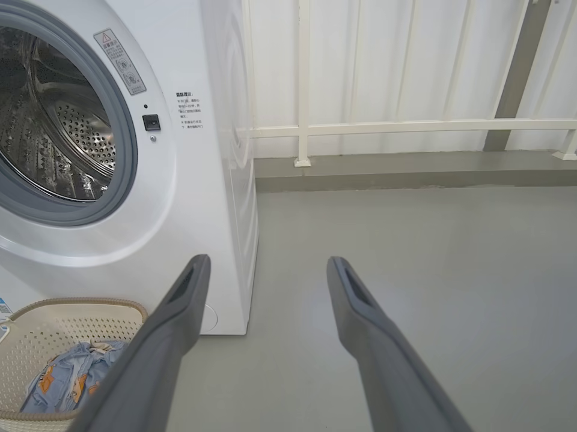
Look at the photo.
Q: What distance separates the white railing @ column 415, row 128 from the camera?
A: approx. 121.1 cm
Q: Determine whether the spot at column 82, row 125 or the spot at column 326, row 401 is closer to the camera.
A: the spot at column 326, row 401
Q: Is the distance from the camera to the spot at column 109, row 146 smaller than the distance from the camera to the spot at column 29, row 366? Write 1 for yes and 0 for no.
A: 0
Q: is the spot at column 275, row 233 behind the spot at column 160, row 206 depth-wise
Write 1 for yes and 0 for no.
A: 1
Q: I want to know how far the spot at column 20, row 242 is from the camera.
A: approx. 48.0 cm
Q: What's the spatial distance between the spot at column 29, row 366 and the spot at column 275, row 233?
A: approx. 69.3 cm
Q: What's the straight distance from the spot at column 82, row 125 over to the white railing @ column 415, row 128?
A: approx. 114.2 cm
